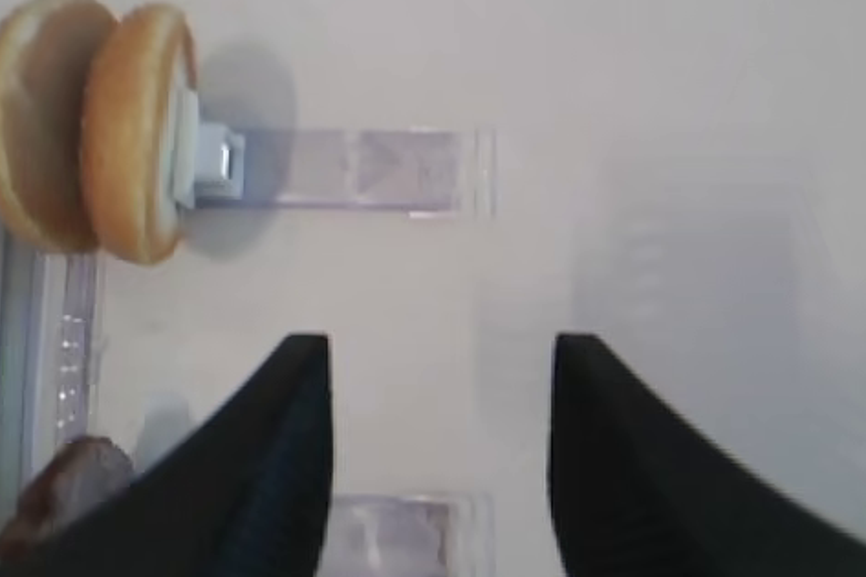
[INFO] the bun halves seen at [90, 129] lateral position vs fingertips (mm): left: 112
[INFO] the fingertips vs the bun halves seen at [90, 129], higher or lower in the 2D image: lower
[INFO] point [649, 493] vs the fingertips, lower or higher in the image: lower
